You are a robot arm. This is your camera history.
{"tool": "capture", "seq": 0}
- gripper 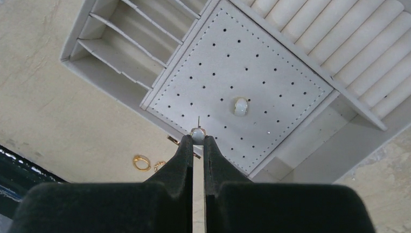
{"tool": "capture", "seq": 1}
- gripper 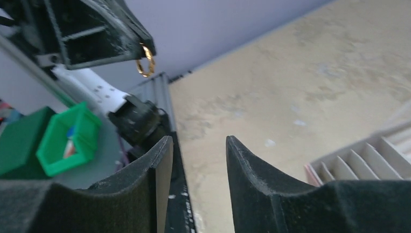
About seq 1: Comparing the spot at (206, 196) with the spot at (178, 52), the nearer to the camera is the spot at (206, 196).
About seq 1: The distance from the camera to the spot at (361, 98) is 432 millimetres.
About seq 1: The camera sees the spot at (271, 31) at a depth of 681 millimetres.
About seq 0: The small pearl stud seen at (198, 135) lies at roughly 138 millimetres from the camera.
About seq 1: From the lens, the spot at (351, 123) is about 409 millimetres away.
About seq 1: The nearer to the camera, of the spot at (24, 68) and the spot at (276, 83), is the spot at (276, 83).
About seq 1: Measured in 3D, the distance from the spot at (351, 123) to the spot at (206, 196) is 287 millimetres.
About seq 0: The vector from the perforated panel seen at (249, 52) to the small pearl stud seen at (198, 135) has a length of 68 millimetres.
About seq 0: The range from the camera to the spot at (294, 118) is 177 millimetres.
